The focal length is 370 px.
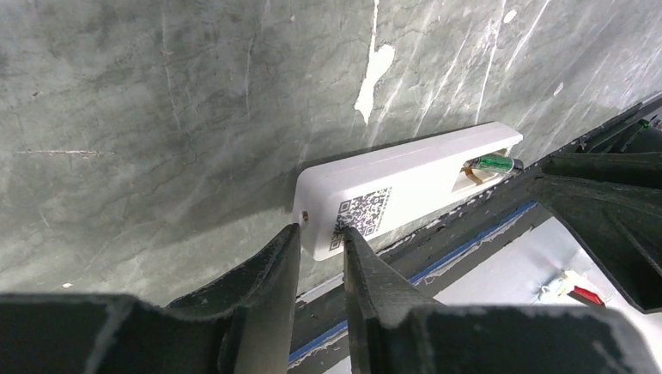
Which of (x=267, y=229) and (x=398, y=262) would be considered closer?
(x=267, y=229)

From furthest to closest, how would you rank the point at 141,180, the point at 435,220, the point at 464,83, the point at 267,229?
the point at 435,220 → the point at 464,83 → the point at 267,229 → the point at 141,180

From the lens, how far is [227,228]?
5.94 inches

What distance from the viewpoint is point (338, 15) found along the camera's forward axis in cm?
12.3

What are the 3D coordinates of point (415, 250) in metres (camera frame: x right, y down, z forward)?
(0.061, 0.046, 0.268)

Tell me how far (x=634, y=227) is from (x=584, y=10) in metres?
0.129

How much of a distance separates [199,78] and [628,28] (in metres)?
0.307

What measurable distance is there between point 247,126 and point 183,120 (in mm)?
22

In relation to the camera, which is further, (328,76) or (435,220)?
(435,220)

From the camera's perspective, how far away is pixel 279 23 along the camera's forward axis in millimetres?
113

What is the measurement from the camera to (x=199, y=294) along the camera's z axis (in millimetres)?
80

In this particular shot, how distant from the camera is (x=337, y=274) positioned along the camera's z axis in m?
0.227

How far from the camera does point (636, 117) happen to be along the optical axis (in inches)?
15.45

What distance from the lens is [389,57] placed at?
0.147 metres

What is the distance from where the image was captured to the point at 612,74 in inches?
11.64

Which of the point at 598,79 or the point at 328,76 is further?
the point at 598,79

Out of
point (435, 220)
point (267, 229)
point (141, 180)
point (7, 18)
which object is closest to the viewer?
point (7, 18)

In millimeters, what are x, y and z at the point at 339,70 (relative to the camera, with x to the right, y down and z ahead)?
(3, -43, 137)

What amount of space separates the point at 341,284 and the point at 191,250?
0.371 feet

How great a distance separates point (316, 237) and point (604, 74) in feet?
0.931

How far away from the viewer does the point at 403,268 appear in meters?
0.275

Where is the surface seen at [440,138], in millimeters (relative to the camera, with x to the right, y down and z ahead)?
(55, -24, 185)

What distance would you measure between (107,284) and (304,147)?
8.7 centimetres
